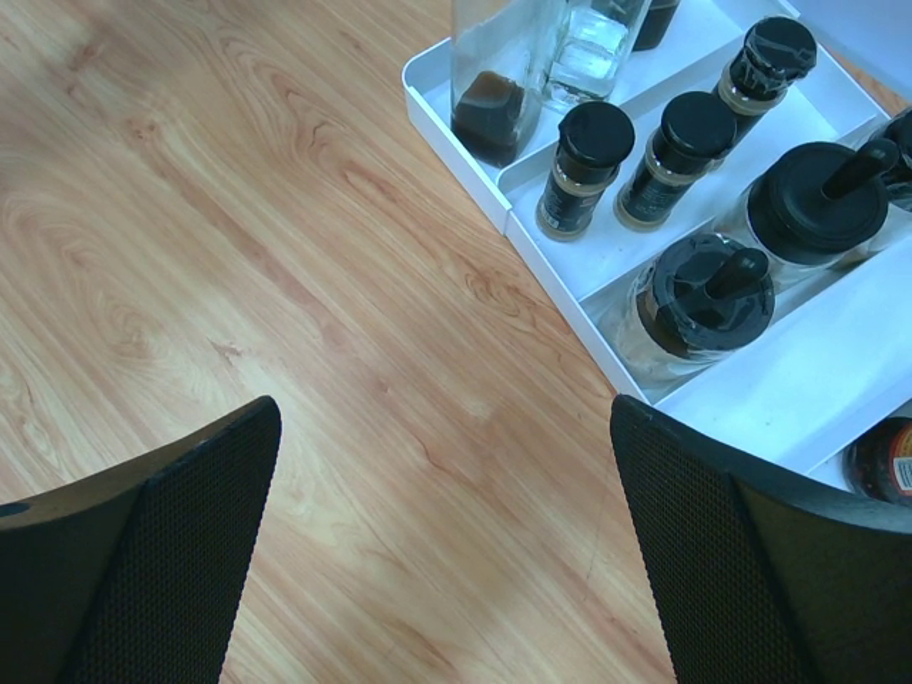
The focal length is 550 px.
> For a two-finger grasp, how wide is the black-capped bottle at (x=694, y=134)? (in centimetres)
3.6
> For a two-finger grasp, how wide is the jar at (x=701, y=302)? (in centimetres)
5.9
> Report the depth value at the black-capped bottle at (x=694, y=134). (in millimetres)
300
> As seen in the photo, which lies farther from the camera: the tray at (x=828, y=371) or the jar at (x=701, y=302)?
tray
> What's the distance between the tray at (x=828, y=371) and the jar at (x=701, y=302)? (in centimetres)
17.3
